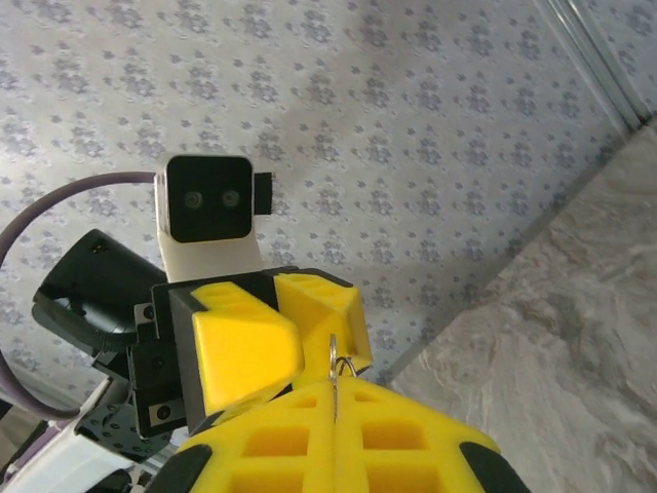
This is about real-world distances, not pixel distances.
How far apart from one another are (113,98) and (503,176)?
2.078ft

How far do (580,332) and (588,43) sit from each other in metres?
0.467

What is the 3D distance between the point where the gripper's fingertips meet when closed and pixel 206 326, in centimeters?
5.5

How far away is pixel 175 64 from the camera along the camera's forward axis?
0.562 m

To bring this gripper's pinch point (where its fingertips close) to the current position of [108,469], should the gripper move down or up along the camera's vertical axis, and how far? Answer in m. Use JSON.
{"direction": "down", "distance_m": 0.134}

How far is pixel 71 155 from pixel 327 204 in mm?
384

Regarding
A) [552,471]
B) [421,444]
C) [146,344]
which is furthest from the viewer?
[552,471]

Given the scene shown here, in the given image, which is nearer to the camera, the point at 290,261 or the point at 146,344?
the point at 146,344

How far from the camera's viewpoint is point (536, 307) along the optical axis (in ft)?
1.914

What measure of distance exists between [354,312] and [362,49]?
0.559 meters

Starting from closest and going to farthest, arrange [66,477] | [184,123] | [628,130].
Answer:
1. [66,477]
2. [184,123]
3. [628,130]

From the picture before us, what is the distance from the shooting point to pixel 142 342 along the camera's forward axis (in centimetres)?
18.1

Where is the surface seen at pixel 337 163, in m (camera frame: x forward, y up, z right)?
(0.644, 0.133, 0.012)

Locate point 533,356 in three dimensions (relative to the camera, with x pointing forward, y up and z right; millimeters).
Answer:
(534, -147, 273)

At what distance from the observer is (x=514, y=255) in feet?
2.480

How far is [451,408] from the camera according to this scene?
0.579m

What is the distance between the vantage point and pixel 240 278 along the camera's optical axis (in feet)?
0.642

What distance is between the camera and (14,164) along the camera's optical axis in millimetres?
562

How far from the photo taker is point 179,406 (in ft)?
0.593

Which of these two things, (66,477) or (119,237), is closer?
(66,477)

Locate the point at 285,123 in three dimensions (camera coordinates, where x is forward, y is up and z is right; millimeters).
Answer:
(612, 188, -67)

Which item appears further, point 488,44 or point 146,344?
point 488,44

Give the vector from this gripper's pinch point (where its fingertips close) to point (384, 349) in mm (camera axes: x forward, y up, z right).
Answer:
(668, -160, 102)

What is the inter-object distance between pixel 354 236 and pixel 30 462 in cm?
49.8

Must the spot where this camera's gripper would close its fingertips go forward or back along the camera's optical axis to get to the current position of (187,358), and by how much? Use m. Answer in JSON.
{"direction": "forward", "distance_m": 0.051}

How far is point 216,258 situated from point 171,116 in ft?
1.509

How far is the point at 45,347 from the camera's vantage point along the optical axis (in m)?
0.643
